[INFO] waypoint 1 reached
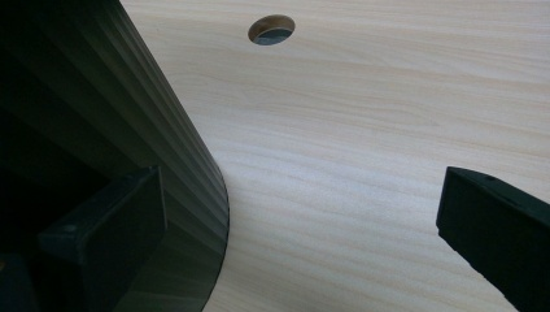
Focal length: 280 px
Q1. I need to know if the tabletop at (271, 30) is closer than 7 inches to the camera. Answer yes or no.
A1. no

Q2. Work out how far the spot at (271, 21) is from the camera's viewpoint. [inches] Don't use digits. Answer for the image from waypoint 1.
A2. twelve inches

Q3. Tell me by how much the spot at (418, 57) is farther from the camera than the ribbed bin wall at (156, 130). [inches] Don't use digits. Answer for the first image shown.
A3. five inches

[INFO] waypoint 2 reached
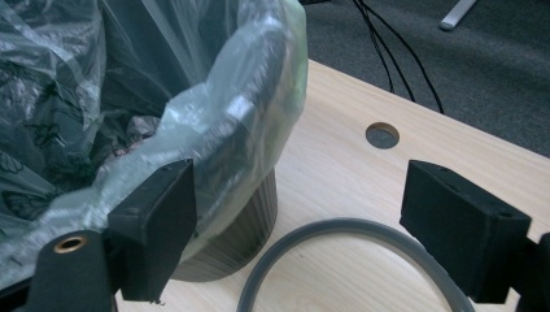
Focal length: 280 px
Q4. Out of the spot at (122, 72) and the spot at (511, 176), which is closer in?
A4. the spot at (122, 72)

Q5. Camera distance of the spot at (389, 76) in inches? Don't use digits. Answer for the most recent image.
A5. fifty-two inches

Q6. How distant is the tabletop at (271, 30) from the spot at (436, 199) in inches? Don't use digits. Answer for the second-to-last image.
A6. nine inches

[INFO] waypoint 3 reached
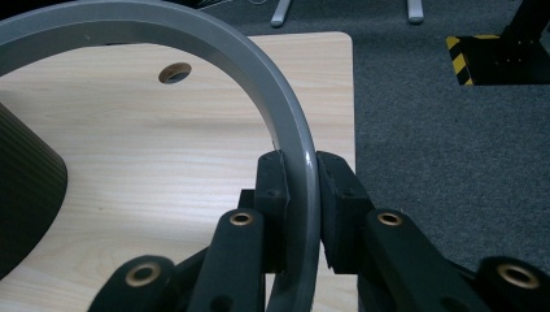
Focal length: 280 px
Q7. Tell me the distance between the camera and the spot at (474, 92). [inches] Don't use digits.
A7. forty-four inches

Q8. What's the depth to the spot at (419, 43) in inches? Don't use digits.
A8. fifty-three inches

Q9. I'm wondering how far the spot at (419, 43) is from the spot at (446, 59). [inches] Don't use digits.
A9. six inches

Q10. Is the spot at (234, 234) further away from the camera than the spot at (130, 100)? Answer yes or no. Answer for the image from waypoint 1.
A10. yes

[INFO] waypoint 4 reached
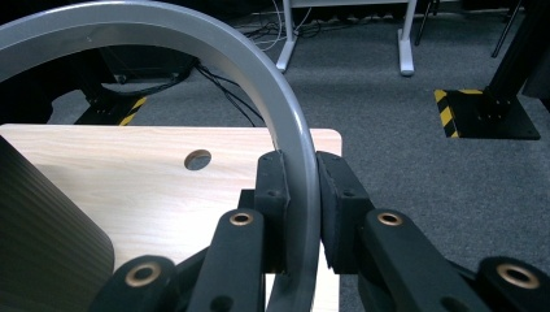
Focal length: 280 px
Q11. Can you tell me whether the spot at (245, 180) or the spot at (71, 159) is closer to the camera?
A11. the spot at (245, 180)

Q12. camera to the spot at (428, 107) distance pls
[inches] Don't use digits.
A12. fifty-five inches

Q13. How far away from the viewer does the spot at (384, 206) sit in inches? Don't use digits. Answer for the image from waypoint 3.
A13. thirty-six inches

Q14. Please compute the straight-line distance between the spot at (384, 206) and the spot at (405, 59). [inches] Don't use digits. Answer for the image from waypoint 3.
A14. thirty inches

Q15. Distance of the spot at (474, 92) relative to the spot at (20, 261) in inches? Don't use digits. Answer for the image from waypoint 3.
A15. fifty-five inches

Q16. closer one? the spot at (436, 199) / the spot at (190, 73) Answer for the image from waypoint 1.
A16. the spot at (436, 199)

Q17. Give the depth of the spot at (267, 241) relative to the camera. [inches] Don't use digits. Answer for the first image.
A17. seven inches

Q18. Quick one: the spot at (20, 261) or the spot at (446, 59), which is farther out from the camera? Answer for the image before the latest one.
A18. the spot at (446, 59)

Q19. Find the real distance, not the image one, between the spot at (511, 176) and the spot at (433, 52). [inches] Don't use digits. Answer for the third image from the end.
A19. forty-eight inches

